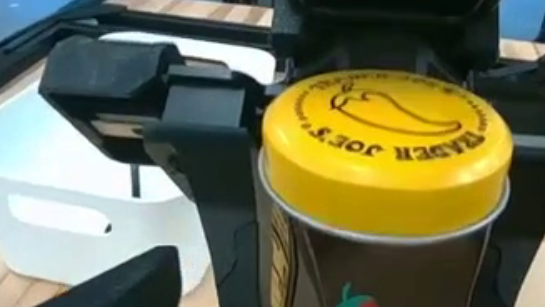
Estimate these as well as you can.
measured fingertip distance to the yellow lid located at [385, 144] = 3 centimetres
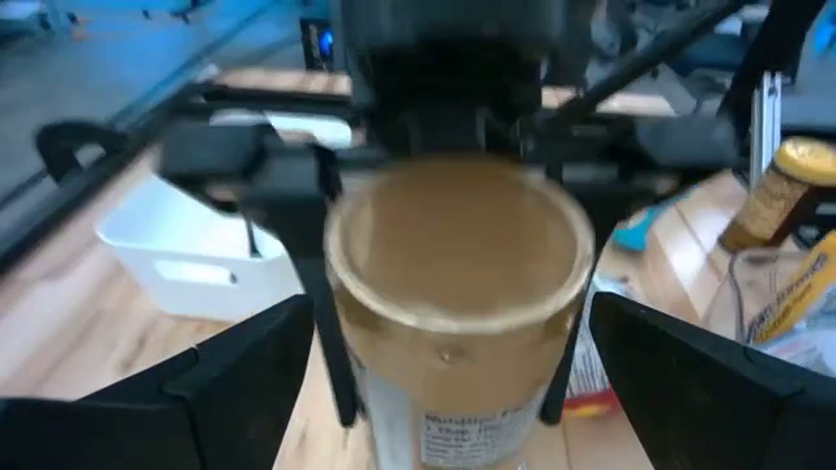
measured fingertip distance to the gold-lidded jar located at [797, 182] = 39 centimetres
